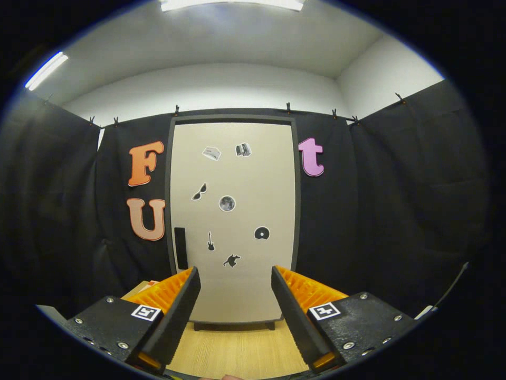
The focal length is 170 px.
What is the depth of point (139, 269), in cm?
98.9
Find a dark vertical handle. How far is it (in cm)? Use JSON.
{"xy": [180, 249], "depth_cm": 43.9}
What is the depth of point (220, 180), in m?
0.449
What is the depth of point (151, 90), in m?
1.164
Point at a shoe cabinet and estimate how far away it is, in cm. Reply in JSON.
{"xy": [231, 222], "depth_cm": 45.3}
